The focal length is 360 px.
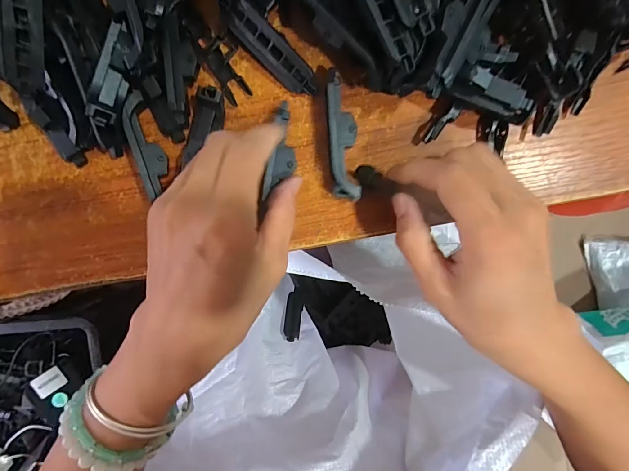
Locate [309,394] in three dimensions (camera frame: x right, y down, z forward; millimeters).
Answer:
(-5, 151, 340)

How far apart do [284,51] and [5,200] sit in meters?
0.20

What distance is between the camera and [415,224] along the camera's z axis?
0.18m

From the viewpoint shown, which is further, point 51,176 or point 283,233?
point 51,176

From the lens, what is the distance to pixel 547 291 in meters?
0.17

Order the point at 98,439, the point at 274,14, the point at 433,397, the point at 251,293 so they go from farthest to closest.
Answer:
the point at 433,397 > the point at 274,14 > the point at 98,439 > the point at 251,293

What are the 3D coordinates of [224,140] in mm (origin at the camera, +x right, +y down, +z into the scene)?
(-43, -45, 170)

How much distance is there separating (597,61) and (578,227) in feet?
2.40

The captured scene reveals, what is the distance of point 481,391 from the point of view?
290 mm

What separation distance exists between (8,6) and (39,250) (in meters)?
0.14

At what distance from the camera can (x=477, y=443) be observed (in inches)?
9.56

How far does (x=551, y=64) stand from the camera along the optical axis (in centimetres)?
19.1

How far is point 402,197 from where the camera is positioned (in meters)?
0.19

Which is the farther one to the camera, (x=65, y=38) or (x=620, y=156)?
(x=620, y=156)

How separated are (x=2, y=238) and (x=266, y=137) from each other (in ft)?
0.63

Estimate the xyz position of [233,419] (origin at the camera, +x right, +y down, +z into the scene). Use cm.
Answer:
(-7.5, 17.1, 33.1)

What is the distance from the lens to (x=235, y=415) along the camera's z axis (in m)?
0.34

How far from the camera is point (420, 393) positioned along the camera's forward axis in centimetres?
31.4

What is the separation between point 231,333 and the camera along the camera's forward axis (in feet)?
0.56

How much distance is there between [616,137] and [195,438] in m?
0.38

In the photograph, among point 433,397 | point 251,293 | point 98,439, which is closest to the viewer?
point 251,293

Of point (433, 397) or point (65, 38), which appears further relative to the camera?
point (433, 397)

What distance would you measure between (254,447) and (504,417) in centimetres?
18.9
